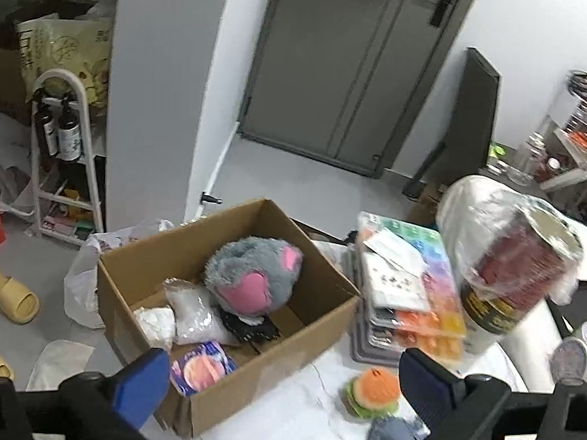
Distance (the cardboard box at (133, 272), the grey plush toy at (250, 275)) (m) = 0.113
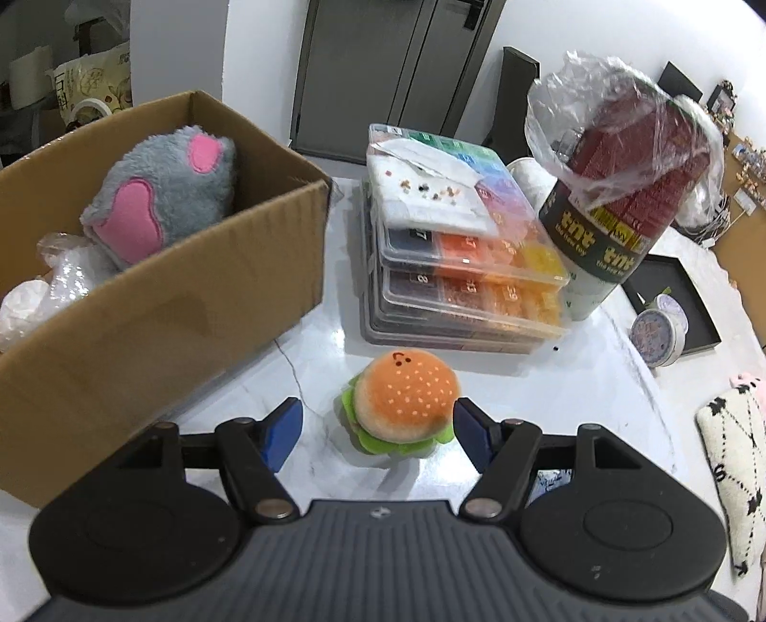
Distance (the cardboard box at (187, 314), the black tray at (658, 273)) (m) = 1.218
